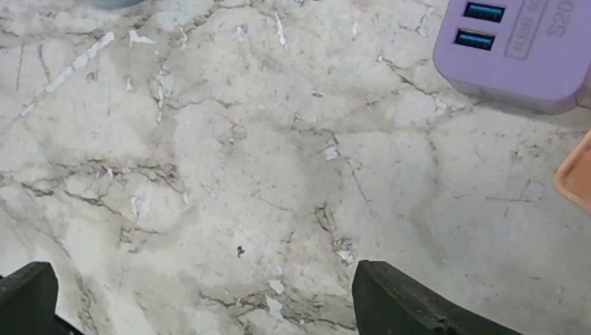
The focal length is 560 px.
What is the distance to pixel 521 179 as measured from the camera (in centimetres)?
22.3

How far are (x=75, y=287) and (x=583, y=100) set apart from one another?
10.87 inches

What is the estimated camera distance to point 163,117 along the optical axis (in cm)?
29.8

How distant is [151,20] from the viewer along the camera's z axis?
0.302 metres

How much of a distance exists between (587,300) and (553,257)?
0.018 m

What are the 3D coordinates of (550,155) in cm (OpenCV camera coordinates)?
(9.3, -0.4, 21.9)

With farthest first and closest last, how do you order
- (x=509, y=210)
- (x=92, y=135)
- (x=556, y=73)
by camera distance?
(x=92, y=135), (x=509, y=210), (x=556, y=73)

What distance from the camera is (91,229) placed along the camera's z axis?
0.319 metres

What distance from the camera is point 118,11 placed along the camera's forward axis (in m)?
0.312

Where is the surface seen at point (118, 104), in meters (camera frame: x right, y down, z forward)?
(-0.100, -0.036, 0.311)

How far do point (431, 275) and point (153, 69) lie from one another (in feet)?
0.578

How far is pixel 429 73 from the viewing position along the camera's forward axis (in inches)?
9.41

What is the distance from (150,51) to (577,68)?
0.204 meters

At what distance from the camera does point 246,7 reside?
0.277 meters

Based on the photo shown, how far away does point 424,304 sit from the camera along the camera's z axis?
11.0 cm

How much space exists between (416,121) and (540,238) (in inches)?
2.57

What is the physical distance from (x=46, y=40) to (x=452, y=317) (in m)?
0.315

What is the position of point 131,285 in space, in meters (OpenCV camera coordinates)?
(-0.092, 0.066, 0.305)

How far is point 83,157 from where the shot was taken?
1.058 ft

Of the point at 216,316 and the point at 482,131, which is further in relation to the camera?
the point at 216,316

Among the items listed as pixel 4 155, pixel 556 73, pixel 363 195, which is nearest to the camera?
pixel 556 73

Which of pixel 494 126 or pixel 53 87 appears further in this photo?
pixel 53 87

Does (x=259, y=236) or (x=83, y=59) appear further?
(x=83, y=59)
